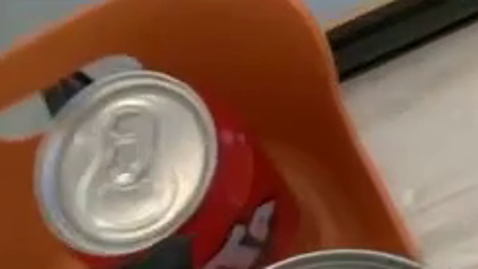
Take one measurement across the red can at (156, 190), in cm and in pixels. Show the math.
Actual span ≈ 6.0 cm
Opposite edges: (71, 247), (247, 131)
Span in pixels = √((247 - 71)² + (247 - 131)²) = 211 px
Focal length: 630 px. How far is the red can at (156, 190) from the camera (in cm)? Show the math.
Depth = focal length · actual span / span in pixels = 630 · 6.0 / 211 = 17.9 cm
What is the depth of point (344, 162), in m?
0.231
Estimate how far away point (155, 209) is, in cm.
17.0
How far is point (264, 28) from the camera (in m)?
0.200
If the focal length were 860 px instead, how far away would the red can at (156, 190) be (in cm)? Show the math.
Depth = focal length · actual span / span in pixels = 860 · 6.0 / 211 = 24.5 cm
